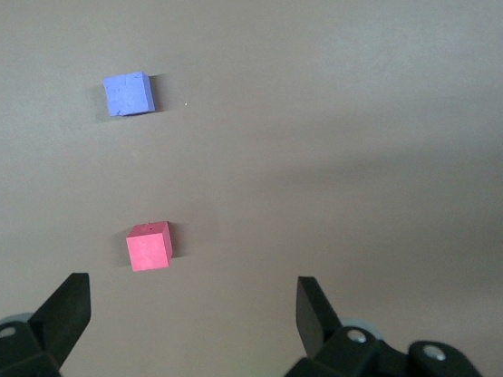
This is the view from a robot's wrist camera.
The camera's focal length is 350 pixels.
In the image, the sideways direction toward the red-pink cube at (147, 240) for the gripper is left.
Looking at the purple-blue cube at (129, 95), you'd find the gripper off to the right in this shot.
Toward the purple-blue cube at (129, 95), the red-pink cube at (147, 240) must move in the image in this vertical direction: up.
